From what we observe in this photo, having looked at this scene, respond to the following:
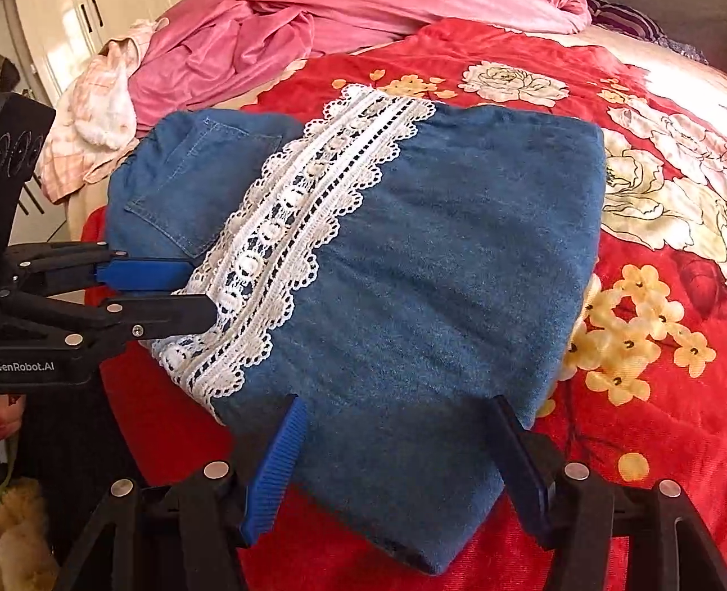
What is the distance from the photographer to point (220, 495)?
67 millimetres

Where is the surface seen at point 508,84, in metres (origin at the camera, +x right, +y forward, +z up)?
(0.135, 0.270, 0.210)

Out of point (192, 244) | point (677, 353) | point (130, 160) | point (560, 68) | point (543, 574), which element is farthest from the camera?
point (560, 68)

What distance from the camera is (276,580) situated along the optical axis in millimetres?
95

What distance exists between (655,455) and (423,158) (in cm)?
16.8

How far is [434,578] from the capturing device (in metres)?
0.082

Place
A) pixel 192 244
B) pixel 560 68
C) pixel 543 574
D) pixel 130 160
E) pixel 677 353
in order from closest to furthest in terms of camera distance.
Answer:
pixel 543 574 < pixel 677 353 < pixel 192 244 < pixel 130 160 < pixel 560 68

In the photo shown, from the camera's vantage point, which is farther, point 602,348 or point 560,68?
point 560,68

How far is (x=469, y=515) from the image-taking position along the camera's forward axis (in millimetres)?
87

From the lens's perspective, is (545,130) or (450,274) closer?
(450,274)

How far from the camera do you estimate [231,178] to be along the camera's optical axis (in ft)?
0.687

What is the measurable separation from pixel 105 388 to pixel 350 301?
0.546 feet

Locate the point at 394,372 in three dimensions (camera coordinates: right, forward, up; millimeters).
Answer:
(11, 117, -27)

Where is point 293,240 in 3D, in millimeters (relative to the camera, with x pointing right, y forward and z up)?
(-32, 153, 25)

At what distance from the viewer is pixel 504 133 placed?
161 millimetres

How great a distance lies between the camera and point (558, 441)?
96mm

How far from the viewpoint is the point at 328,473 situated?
0.105m

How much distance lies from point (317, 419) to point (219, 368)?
0.050 meters

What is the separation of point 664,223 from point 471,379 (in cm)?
15.6

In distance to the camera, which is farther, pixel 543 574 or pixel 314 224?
pixel 314 224

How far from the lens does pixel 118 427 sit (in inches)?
6.06

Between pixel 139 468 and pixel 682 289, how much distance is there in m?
0.279

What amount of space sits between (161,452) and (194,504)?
0.096 metres
